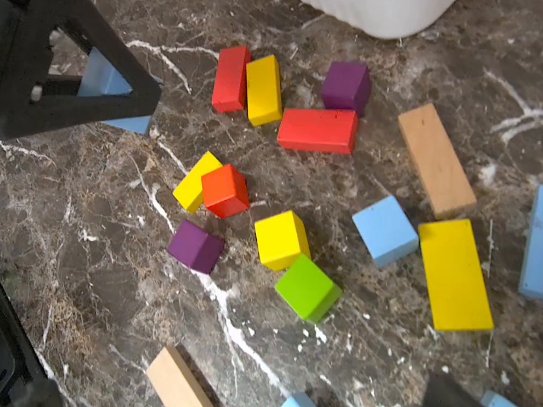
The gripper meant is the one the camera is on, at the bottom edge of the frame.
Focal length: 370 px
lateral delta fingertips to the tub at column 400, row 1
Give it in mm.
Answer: 110 mm right
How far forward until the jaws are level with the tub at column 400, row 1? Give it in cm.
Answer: 22.7 cm
